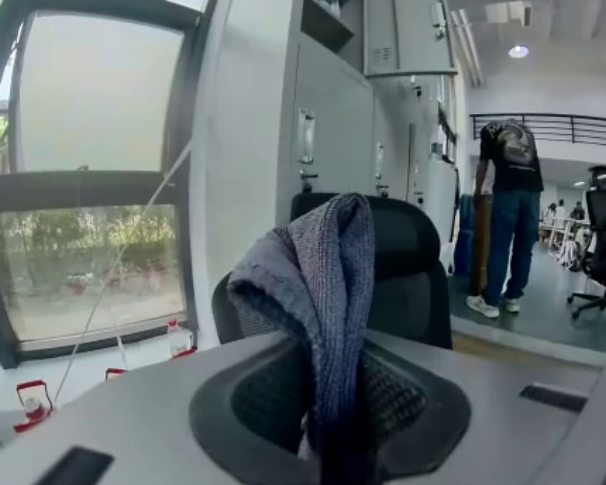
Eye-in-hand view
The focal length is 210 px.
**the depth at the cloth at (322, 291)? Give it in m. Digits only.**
0.068

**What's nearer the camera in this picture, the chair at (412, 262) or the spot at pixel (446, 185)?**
chair at (412, 262)

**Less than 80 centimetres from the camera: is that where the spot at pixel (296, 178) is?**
yes

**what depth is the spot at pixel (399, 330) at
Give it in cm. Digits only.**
45.5

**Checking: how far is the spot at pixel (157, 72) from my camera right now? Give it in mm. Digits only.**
734

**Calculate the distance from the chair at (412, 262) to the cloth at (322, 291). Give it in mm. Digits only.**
431

